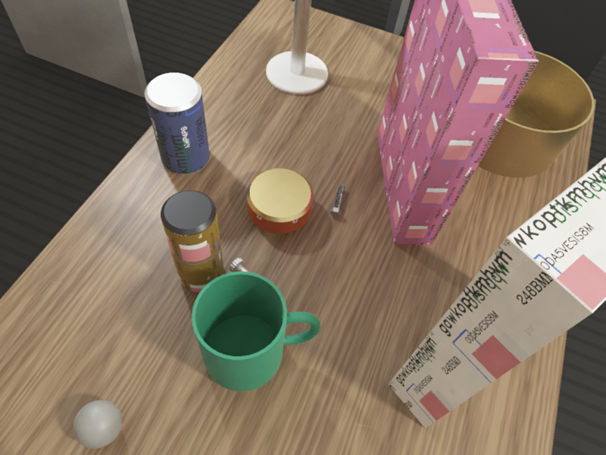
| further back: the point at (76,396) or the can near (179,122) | the can near (179,122) |
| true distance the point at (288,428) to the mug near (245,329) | 11.4 centimeters |
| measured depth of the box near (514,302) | 29.4 centimeters |
